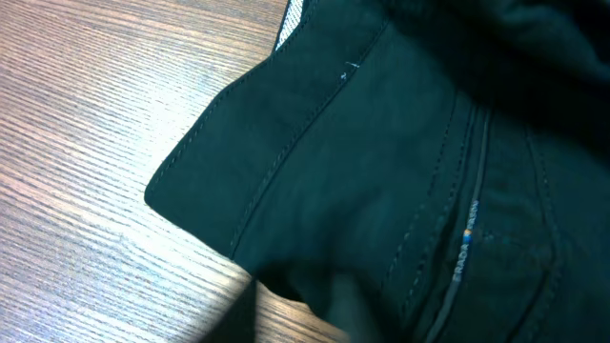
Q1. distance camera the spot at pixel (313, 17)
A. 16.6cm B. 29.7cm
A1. A

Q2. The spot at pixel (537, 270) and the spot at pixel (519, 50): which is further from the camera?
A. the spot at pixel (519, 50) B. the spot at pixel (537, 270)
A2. A

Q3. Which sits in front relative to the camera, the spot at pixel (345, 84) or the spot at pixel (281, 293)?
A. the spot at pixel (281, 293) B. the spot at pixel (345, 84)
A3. A

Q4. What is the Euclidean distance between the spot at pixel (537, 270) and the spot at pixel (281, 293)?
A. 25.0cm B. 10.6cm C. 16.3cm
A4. B

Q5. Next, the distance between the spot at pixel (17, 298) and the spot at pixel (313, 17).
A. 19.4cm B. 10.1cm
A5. A

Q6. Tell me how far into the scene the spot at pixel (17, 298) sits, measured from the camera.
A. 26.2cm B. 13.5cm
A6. B

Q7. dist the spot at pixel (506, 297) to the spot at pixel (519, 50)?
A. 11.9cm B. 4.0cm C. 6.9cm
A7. A

